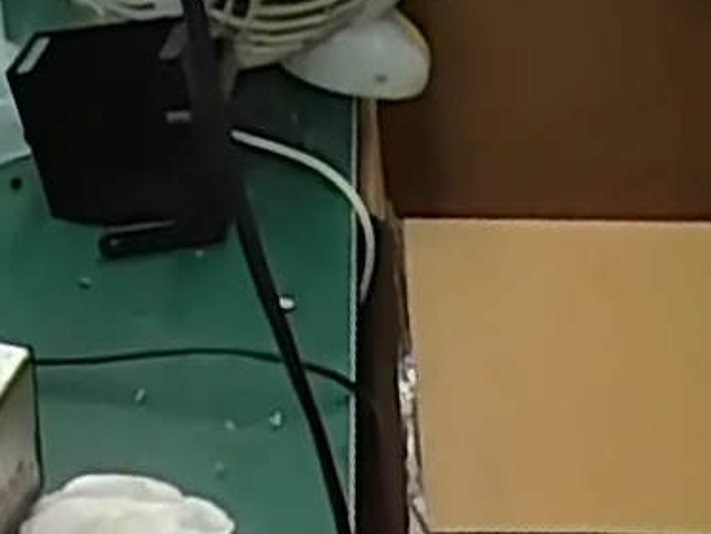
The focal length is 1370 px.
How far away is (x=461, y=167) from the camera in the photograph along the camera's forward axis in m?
0.886

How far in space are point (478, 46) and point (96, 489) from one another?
17.96 inches

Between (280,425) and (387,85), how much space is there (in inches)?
9.69

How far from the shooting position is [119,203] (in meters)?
0.643

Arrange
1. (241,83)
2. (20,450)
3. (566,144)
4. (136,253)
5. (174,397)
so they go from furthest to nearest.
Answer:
(566,144), (241,83), (136,253), (174,397), (20,450)

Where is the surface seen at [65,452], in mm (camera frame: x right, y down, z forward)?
(-111, 71, 517)

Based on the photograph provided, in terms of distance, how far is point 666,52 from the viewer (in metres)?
0.959

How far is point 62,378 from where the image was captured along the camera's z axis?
21.86 inches

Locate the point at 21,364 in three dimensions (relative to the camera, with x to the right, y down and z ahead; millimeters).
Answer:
(-113, 33, 456)

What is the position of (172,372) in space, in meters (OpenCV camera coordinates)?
(-0.075, 0.043, 0.556)

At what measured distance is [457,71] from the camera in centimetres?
85.3

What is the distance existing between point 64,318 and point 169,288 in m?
0.055

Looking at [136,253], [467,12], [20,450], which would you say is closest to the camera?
[20,450]

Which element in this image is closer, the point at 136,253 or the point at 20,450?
the point at 20,450

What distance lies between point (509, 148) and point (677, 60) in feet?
0.476

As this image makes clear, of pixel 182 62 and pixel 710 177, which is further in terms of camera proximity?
pixel 710 177

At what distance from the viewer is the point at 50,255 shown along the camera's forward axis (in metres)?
0.618

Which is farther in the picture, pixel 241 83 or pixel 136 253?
pixel 241 83

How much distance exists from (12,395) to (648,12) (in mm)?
617

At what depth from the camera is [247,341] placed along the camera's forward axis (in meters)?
0.569

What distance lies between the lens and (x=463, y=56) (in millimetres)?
850

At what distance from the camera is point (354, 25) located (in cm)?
72.6

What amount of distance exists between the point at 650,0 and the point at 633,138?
90 mm
